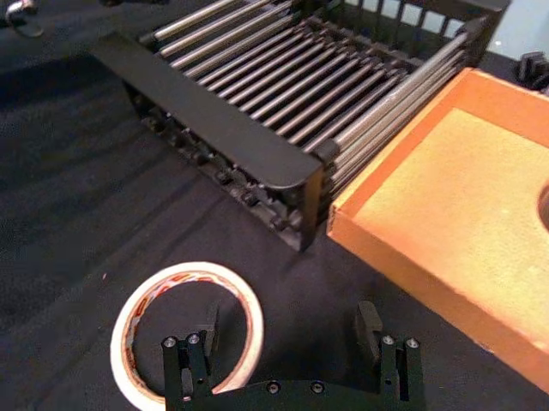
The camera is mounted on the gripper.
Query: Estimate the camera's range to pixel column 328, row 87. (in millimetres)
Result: It's 344 millimetres away.
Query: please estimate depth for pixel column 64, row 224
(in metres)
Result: Roughly 0.268 metres from the viewpoint.
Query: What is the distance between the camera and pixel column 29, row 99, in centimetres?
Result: Its depth is about 37.0 centimetres.
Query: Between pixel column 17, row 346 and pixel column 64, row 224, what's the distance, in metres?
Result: Close to 0.093 metres.
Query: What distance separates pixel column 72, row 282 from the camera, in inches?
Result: Pixel column 72, row 282 sits about 9.4 inches away.
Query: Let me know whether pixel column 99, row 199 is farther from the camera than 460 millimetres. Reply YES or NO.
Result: NO
